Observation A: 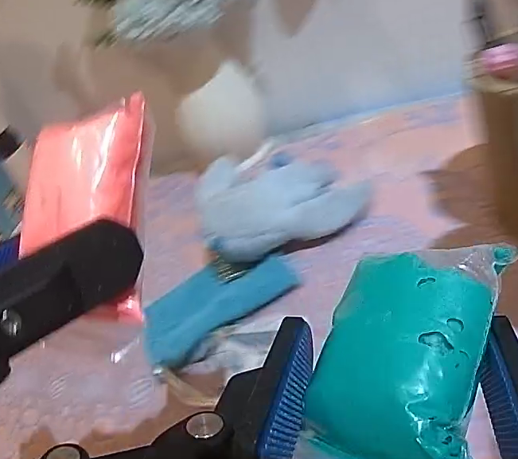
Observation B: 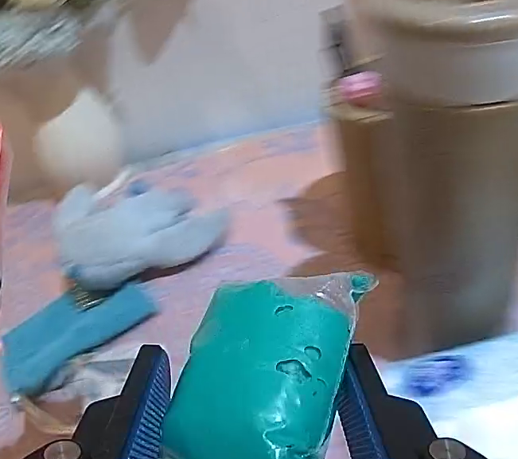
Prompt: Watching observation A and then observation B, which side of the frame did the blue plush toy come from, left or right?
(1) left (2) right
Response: (2)

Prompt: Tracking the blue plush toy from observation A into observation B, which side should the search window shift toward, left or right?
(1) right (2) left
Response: (2)

